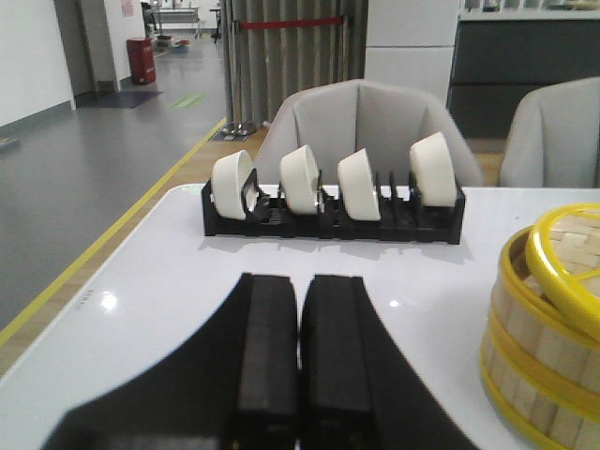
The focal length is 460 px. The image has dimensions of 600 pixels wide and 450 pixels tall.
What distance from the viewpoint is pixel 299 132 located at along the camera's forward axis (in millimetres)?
1028

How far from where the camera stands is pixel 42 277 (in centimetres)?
211.0

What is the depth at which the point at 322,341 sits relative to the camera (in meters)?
0.087

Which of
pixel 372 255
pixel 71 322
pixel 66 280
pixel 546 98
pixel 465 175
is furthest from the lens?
pixel 66 280

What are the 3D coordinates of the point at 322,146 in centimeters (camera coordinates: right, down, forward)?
(5.1, -13.2, 105.0)

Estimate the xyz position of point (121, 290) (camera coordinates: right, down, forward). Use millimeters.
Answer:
(-237, 113, 610)

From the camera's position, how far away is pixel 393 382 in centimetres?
7.7

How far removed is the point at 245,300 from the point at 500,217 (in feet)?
2.543

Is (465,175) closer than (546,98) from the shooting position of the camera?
Yes

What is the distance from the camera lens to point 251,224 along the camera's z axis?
2.405 feet

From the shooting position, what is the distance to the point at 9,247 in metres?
2.363

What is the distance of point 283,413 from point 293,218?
2.184 ft

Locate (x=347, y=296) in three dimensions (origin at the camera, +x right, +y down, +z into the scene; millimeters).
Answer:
(10, 21, 103)

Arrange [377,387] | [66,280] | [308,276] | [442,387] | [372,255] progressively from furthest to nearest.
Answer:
1. [66,280]
2. [372,255]
3. [308,276]
4. [442,387]
5. [377,387]

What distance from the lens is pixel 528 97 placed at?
3.456 feet

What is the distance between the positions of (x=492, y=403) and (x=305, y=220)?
380 millimetres

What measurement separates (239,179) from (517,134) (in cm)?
64.5

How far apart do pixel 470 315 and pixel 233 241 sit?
0.361 metres

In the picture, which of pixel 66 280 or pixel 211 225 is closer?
pixel 211 225

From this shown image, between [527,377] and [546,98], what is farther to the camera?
[546,98]

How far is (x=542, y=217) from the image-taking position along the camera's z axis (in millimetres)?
436

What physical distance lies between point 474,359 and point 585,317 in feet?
0.597

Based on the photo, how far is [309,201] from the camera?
717 millimetres
